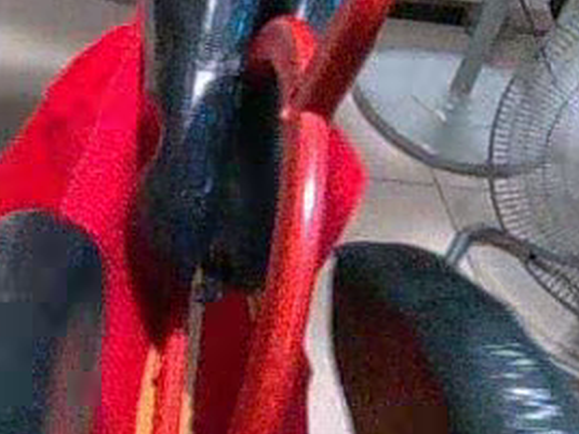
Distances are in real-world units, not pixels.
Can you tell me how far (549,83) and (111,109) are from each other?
1.18 m

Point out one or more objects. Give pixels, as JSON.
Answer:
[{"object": "red hanger", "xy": [297, 206]}]

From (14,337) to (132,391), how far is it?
39 mm

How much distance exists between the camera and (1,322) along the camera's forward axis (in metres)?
0.07

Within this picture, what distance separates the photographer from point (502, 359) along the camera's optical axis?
0.07 metres

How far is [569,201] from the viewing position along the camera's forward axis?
1270 mm

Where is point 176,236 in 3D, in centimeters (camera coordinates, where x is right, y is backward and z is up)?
(-1.5, -11.2, -0.3)

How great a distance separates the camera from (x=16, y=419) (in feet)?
0.21

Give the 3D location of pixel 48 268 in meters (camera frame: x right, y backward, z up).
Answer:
(-0.023, -0.082, -0.005)

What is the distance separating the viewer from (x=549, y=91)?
1236mm

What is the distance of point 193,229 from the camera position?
113 mm

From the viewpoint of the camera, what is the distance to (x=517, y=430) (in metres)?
0.07

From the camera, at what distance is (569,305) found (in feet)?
4.40

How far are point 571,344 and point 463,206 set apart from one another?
259 millimetres
